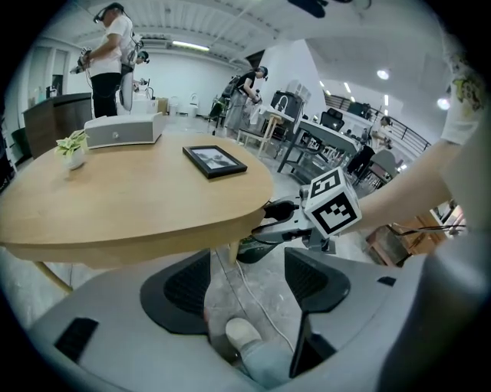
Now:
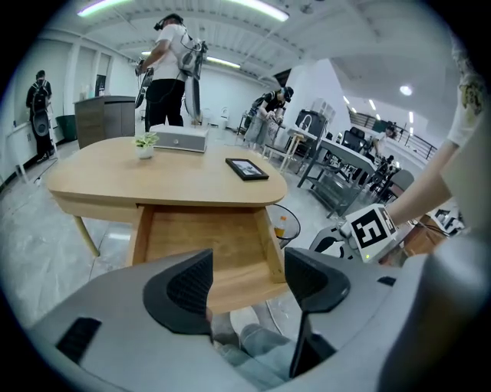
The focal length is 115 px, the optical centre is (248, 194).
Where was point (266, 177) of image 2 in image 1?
[243, 168]
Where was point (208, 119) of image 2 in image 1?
[176, 108]
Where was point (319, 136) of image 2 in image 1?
[296, 118]
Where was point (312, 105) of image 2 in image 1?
[287, 87]
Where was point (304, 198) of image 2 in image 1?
[285, 183]
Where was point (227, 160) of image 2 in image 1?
[185, 150]
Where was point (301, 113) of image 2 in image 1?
[276, 95]
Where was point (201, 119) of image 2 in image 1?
[168, 108]
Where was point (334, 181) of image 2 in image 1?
[314, 163]
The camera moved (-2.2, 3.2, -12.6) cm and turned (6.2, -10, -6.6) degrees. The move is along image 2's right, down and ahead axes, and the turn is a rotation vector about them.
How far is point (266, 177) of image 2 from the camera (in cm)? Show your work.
Same point in image 1: (243, 168)
Lens distortion: small
Corrected for the turn = (243, 168) rotated by (-6.2, 10, 6.6) degrees = (265, 181)
Disparity in y = 181 - 177 = 4 px, too small to triangulate
Depth ~ 41.5 cm
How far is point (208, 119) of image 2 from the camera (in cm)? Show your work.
Same point in image 1: (176, 108)
Lens distortion: too large to triangulate
Depth ~ 435.5 cm
